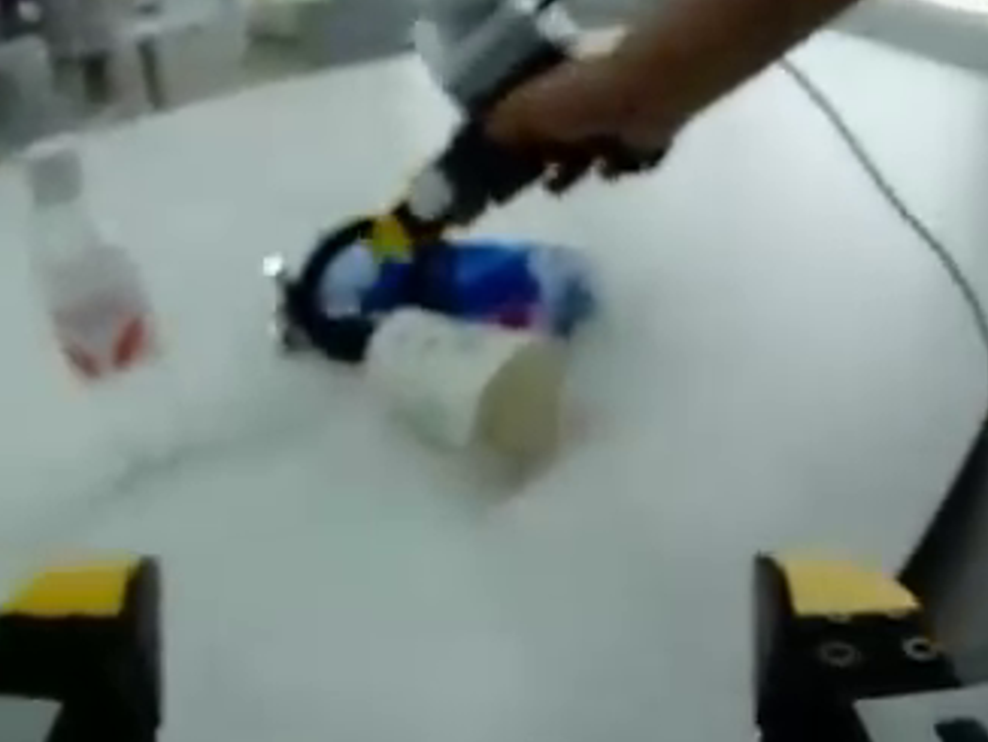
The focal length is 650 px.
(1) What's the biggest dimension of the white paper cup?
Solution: 0.103 m
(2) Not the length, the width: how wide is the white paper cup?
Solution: 0.060 m
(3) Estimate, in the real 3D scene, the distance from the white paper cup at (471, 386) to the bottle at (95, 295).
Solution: 0.181 m
